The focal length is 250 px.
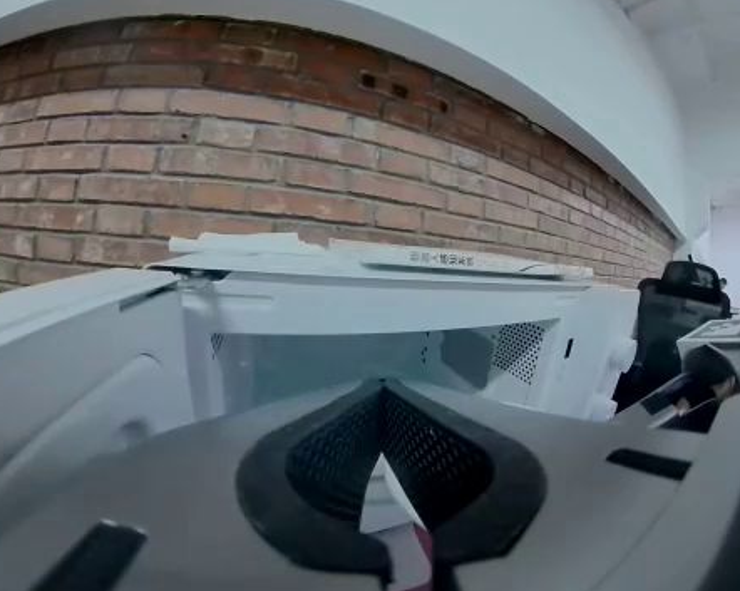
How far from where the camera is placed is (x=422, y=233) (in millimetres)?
547

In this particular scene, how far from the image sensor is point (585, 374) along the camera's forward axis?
225 millimetres

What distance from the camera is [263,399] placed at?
0.357 m

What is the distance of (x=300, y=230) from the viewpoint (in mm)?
460

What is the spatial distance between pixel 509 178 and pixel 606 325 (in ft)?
1.790

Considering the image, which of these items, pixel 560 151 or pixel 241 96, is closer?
pixel 241 96

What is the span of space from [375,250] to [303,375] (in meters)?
0.314

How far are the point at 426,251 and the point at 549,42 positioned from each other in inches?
32.33

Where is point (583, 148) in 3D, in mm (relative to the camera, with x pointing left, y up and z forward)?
(-723, 471, 597)

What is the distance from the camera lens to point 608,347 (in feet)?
0.692

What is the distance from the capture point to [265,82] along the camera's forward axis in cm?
36.5

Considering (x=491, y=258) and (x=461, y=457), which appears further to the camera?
(x=491, y=258)

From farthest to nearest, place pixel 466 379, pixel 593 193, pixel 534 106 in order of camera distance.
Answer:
pixel 593 193 → pixel 534 106 → pixel 466 379

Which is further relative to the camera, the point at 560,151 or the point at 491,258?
the point at 560,151

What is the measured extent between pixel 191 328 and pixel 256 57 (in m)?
0.547

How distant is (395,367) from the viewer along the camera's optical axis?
45.5 centimetres

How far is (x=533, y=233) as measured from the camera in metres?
0.672

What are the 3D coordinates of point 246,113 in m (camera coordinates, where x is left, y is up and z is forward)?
(0.237, 0.333, 0.372)

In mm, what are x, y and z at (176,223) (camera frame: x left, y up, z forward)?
(353, 119, 385)

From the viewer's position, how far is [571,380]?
0.772 ft

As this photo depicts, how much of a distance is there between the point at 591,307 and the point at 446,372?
232 millimetres

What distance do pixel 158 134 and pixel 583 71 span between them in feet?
3.750

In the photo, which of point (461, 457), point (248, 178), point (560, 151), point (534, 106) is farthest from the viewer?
point (560, 151)
